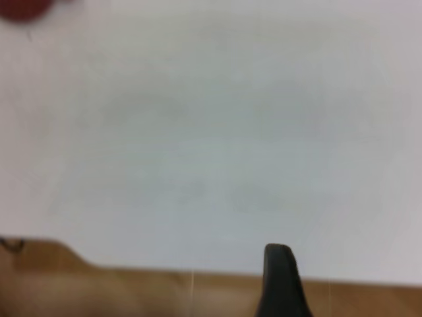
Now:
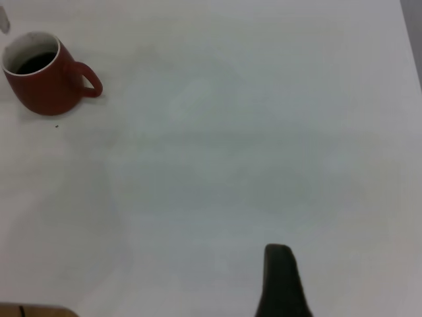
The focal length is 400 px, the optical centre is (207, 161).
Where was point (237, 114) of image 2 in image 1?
[241, 34]
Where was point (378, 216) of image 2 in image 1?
[389, 151]
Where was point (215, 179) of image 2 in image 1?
[216, 110]
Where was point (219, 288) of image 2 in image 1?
[219, 224]
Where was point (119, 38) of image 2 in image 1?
out of view
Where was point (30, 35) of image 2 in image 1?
out of view
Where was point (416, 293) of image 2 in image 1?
[421, 230]
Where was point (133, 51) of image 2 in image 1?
out of view
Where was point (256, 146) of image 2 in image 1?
[262, 72]
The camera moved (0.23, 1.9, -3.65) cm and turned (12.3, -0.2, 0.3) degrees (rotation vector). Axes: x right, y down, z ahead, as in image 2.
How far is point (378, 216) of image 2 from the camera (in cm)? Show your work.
In image 1: (389, 151)
Lens distortion: small
Without the rotation = (389, 151) rotated by (-12.3, 0.2, -0.3) degrees = (394, 237)
Disparity in y = 237 − 216 = 21 px
Pixels from centre = 237 − 161 = 76 px
Depth = (focal length × move down − pixels from centre × move ahead) ÷ disparity = (400 × 1.9 − 76 × (-3.65)) ÷ 21 = (760 − (-277.4)) ÷ 21 = 1037.4 ÷ 21 = 49.4 cm
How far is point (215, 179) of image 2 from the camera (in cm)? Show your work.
In image 1: (216, 110)
Lens distortion: small
Without the rotation = (216, 110) rotated by (-12.3, 0.2, -0.3) degrees = (217, 196)
Disparity in y = 196 − 179 = 17 px
Pixels from centre = 196 − 161 = 35 px
Depth = (focal length × move down − pixels from centre × move ahead) ÷ disparity = (400 × 1.9 − 35 × (-3.65)) ÷ 17 = (760 − (-127.75)) ÷ 17 = 887.75 ÷ 17 = 52.2 cm
